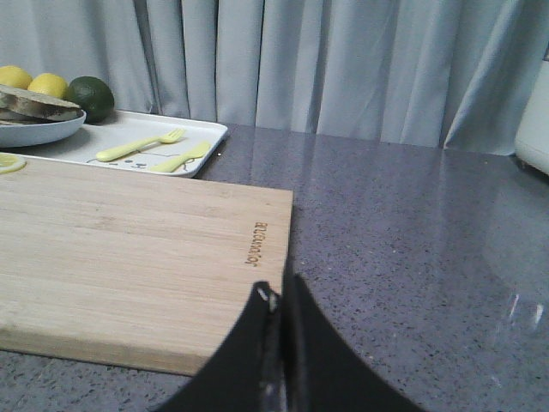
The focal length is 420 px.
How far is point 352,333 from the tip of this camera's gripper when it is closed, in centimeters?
16.2

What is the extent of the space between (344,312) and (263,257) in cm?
6.6

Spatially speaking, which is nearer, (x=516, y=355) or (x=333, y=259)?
(x=516, y=355)

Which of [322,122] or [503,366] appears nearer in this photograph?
[503,366]

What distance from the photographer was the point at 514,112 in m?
0.72

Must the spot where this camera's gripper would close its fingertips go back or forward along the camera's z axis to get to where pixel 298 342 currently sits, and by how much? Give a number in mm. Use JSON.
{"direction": "back", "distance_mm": 33}

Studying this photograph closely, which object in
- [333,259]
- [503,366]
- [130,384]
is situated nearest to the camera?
[130,384]

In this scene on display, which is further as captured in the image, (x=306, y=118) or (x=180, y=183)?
(x=306, y=118)

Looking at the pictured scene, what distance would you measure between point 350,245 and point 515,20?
0.53 m

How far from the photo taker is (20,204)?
34.3 cm

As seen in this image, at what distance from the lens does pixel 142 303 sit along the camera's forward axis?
0.24 metres

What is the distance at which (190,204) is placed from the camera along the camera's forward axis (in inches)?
14.80

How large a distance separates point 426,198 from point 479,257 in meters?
0.14

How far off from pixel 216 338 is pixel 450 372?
0.440 feet

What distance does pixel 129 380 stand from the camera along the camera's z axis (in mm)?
213

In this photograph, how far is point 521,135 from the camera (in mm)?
650

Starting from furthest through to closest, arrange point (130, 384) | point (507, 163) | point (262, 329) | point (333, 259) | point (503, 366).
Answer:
point (507, 163) > point (333, 259) > point (503, 366) > point (130, 384) > point (262, 329)

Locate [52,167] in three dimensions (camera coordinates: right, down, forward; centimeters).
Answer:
(-21.8, -2.8, 42.5)

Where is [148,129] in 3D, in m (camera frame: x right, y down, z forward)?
(-0.189, -0.103, 0.653)

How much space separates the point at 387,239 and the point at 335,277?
9.5cm

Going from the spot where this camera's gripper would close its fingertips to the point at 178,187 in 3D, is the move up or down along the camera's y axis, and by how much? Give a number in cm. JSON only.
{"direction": "up", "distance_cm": 4.0}

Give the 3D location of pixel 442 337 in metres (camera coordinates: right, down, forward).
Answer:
(0.107, 0.089, 0.268)

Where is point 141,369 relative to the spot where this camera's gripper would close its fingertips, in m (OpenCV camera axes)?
(-0.070, 0.058, 0.104)

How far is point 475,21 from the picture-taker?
2.252 feet

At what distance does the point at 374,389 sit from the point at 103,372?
7.48 inches

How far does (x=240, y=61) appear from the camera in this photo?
73.2cm

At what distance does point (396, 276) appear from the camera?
1.086 ft
